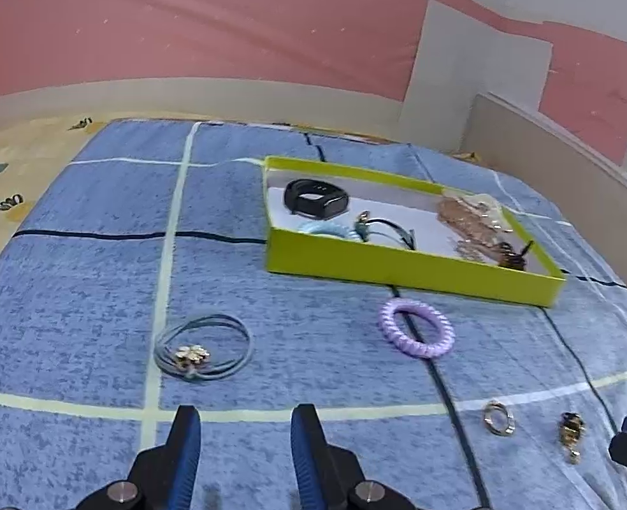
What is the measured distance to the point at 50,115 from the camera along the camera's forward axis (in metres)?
1.211

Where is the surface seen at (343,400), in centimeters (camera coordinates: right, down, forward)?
(1.7, 7.4, 19.3)

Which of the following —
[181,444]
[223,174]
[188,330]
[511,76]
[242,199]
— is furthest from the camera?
[511,76]

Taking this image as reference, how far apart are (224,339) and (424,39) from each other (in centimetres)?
151.6

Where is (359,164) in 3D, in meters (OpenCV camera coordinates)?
(0.061, -0.115, 0.488)

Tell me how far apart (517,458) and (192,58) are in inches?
56.97

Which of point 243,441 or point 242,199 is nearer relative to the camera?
point 243,441

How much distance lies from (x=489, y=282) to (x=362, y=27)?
1309 millimetres

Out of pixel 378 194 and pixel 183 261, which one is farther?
pixel 378 194

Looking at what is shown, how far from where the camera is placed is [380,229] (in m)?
0.357

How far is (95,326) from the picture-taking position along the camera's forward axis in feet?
0.641

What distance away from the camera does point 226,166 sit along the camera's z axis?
1.354 feet

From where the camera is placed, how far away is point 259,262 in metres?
0.277

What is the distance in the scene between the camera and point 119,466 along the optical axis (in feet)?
0.440

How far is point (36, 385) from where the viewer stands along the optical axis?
5.98 inches

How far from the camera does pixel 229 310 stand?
23.1cm

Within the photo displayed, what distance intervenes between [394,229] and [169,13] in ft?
4.147
